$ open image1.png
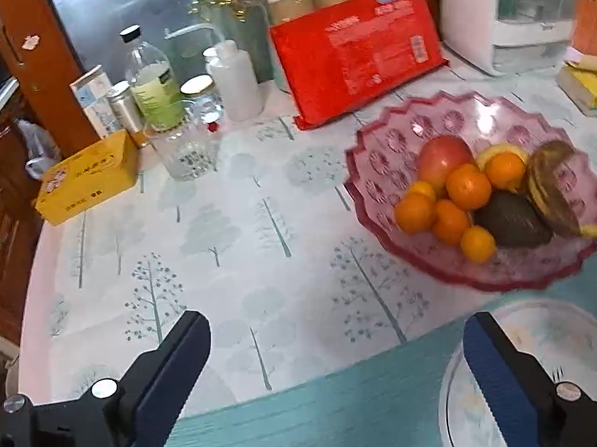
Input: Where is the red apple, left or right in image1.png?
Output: Right.
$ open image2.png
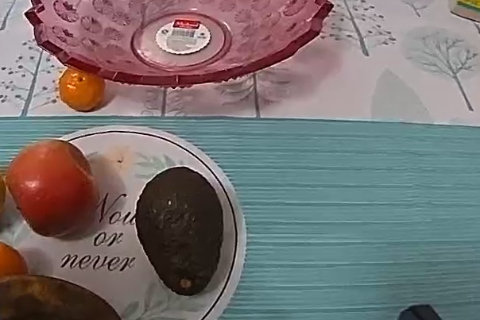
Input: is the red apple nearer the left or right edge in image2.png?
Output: Left.
